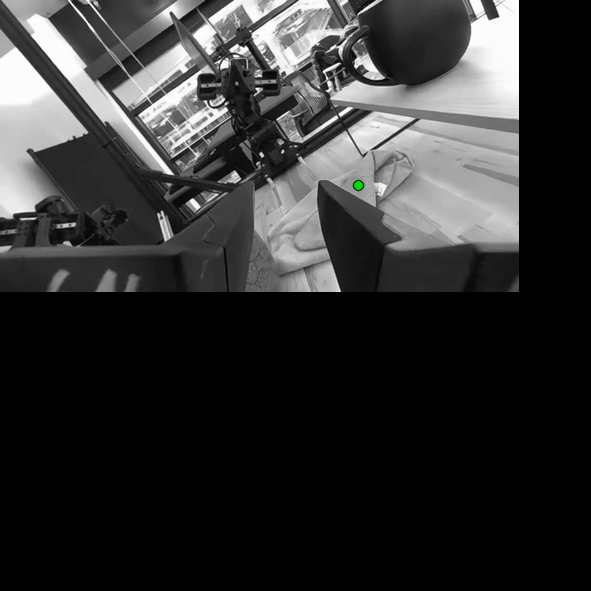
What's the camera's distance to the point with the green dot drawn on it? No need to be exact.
44 centimeters.

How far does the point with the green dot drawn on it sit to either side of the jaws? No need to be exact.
Right 15 centimeters.

